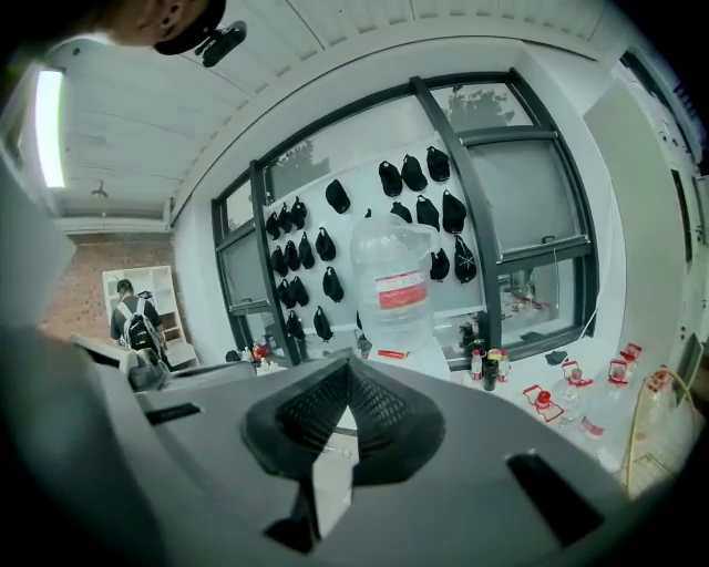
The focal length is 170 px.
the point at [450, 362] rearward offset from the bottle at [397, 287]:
0.56 metres
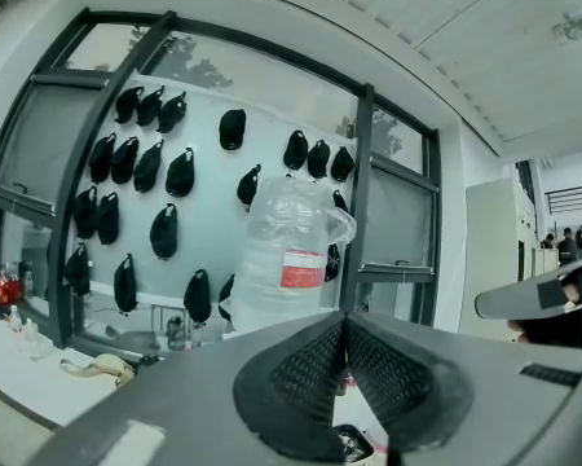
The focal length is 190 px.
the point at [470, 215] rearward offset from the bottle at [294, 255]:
0.64 metres
